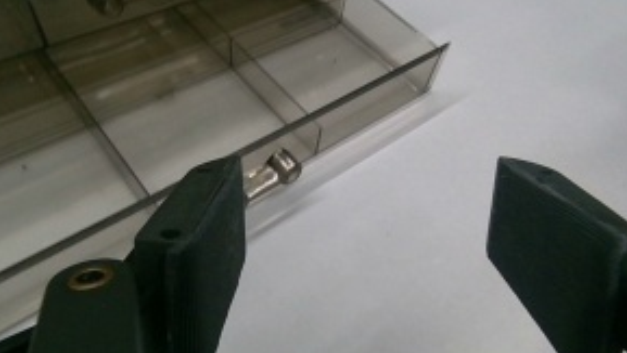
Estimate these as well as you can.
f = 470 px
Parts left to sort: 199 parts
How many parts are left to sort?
There are 199 parts left to sort.
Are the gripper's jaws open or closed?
Open.
distance from camera to point (619, 63)? (in centimeters) Tell me briefly.
About 28.4 centimetres.
In this picture, how far from the camera is the smoky drawer box at (94, 92)? (in centimeters) Tell me briefly.
Estimated at 21.9 centimetres.
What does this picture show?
It shows a robot gripper's dark fingers near a shiny metal part and a clear, smoky divided tray on a white surface.
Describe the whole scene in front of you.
A smoky, see-through plastic tray with dividers sits on a white surface at the upper left. A small shiny metal part is by its near edge, partly hidden by the left gripper finger. Two dark gripper fingers reach in from the bottom, one on each side.
